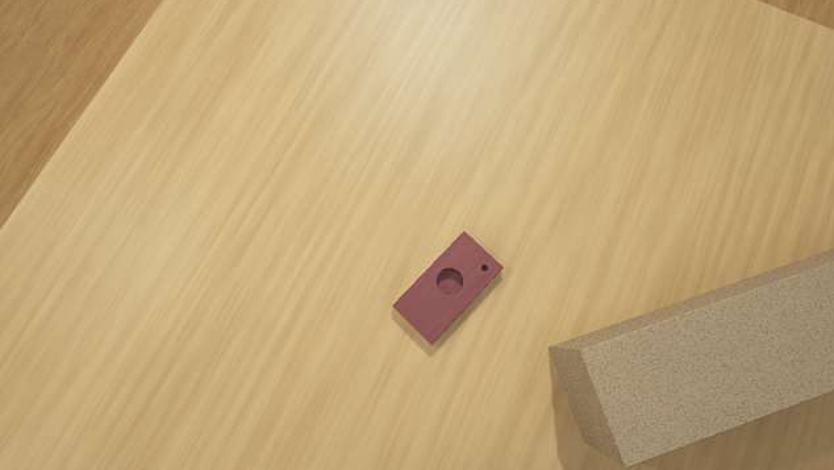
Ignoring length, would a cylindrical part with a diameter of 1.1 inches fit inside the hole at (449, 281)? no
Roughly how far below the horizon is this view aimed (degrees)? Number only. 79
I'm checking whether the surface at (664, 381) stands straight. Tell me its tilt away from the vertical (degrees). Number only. 90
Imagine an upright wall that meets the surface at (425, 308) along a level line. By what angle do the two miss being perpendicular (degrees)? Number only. 0
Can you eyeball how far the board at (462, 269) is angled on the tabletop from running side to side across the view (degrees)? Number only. 46
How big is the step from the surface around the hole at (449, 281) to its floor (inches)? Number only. 0.3
